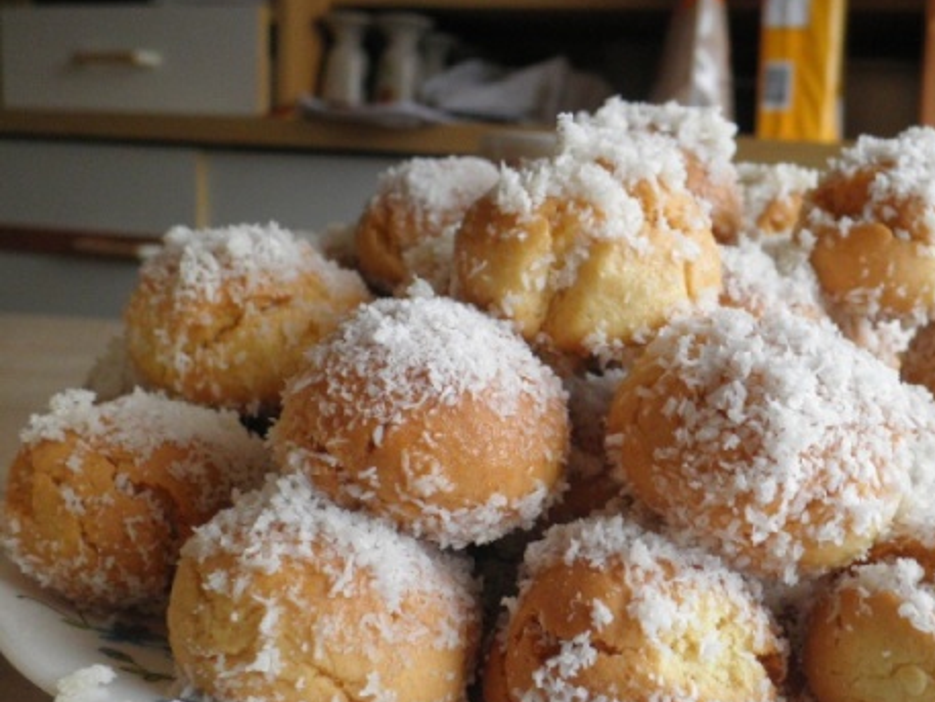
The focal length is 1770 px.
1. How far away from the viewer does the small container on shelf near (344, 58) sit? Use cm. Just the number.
155.2
